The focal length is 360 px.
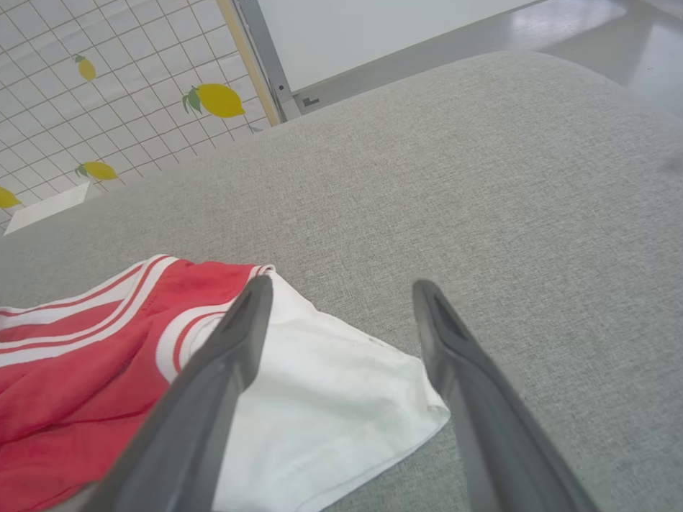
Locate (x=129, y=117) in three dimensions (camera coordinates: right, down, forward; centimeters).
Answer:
(-45.3, -29.8, 74.0)

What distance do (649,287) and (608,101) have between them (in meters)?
0.174

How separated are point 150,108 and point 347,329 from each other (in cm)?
77.1

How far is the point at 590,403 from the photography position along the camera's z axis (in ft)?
0.514

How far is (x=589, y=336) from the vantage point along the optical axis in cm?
17.2

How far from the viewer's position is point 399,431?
0.157m

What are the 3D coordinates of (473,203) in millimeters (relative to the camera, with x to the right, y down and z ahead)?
(86, -34, 231)

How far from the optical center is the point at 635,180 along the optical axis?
224 mm

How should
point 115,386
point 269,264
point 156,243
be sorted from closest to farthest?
point 115,386 → point 269,264 → point 156,243

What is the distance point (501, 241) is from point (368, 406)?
0.123 m

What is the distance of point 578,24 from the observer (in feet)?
3.377

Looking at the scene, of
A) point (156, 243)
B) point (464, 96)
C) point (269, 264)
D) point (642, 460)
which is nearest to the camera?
point (642, 460)

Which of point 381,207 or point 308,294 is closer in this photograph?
point 308,294

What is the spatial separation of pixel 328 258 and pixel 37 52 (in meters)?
0.769

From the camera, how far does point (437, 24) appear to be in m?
0.941

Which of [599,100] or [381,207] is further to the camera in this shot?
[599,100]

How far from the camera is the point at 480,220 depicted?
0.222 m

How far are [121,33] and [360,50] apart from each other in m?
0.568

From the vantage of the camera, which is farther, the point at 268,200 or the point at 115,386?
the point at 268,200

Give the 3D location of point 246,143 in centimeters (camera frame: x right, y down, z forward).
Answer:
(-9.4, -11.3, 35.2)

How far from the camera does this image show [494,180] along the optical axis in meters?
0.242

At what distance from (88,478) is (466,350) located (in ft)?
0.625

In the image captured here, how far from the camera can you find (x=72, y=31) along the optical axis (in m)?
0.605
